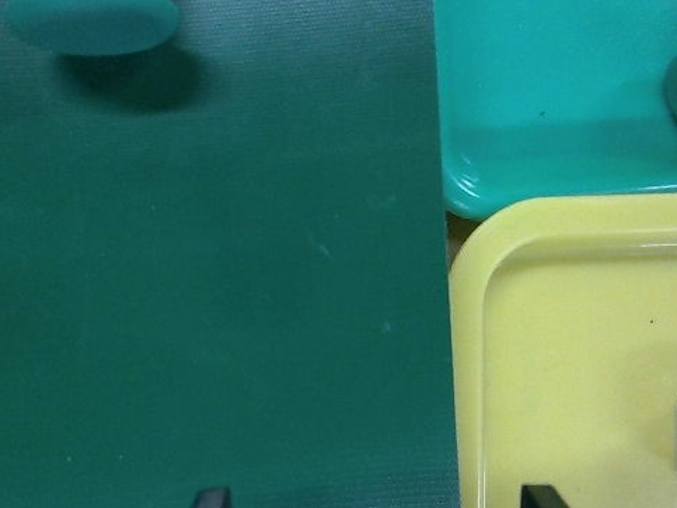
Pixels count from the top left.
Prompt: Give me the depth of the spot at (512, 412). (in centimetres) No need to be exact.
Response: Looks like 27 cm.

Prompt: What is the range offset of the spot at (607, 481) behind the spot at (110, 103), in centimetres? No need to be exact.
Response: Just about 11 cm.

Prompt: Depth to the spot at (279, 285), please. (in centimetres) No need to be exact.
Response: Around 18 cm.

Prompt: If I'm looking through this camera, how far away is the spot at (107, 195), in centimetres? No need to be exact.
Response: Maybe 17 cm.

Prompt: Quick sanity check: the spot at (195, 144) more than 8 cm out from the camera?
Response: yes

Prompt: I need the actual distance from the spot at (110, 103) to the spot at (202, 336), not the on-screen one. (in centimetres) No need to be exact.
Response: That's roughly 7 cm.

Prompt: Depth estimate for the spot at (202, 336), please. (in centimetres) No need to be exact.
Response: Looks like 18 cm.

